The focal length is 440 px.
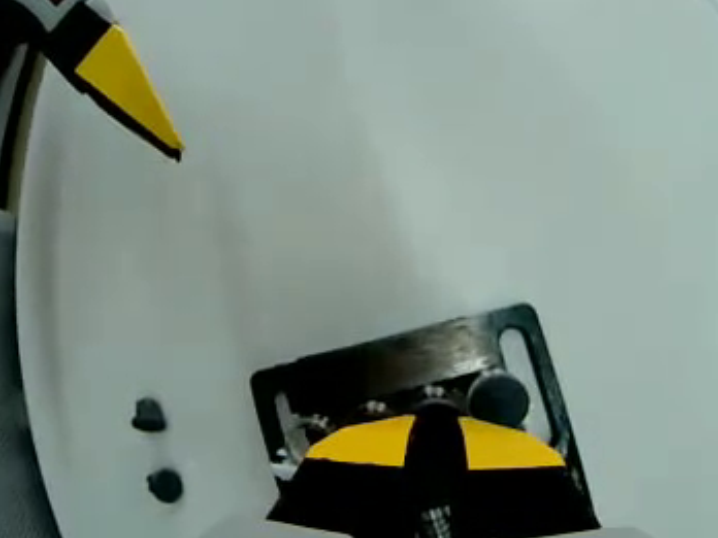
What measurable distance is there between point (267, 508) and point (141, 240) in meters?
0.160

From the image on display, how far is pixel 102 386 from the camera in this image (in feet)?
0.722

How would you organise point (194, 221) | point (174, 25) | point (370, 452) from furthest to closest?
point (174, 25) → point (194, 221) → point (370, 452)

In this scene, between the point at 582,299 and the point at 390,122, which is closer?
the point at 582,299

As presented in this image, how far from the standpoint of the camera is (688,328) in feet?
0.587

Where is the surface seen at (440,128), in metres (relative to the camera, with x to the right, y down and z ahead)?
(0.043, -0.075, 0.223)

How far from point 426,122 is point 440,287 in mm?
90

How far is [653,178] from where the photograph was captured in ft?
0.652

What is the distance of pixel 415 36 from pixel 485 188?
0.363ft

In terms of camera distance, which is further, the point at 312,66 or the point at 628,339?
the point at 312,66

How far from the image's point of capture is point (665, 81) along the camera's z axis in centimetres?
20.9

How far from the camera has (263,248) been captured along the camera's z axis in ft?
0.730

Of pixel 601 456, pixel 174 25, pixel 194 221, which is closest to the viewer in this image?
pixel 601 456

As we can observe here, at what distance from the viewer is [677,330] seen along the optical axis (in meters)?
0.180

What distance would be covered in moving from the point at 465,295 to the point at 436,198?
51 mm

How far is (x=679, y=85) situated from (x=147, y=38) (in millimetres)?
384

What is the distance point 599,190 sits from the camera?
202mm

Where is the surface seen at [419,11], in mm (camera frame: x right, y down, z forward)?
(35, -164, 245)

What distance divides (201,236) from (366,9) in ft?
0.578

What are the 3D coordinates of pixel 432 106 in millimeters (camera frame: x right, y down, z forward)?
(39, -89, 227)

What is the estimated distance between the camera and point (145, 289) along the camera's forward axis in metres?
0.228

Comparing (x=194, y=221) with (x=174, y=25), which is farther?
(x=174, y=25)

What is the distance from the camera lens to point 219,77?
0.254m
